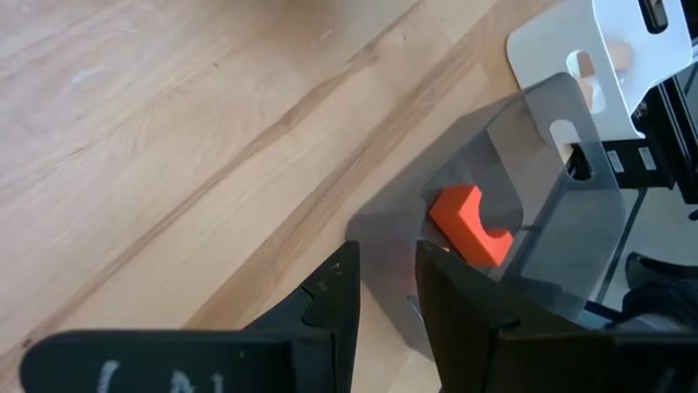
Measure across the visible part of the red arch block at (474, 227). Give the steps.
Real size ≈ 6.7 cm
Opposite edges: (444, 190), (502, 262)
Size in pixels = √((502 - 444)² + (262 - 190)²) = 92 px
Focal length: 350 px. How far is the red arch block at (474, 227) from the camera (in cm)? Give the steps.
Distance = focal length · real size / size in pixels = 350 · 6.7 / 92 = 25.5 cm
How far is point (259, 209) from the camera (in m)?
0.199
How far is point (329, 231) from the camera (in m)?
0.222
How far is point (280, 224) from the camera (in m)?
0.206
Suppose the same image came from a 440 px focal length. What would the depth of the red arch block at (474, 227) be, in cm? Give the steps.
Distance = focal length · real size / size in pixels = 440 · 6.7 / 92 = 32.0 cm
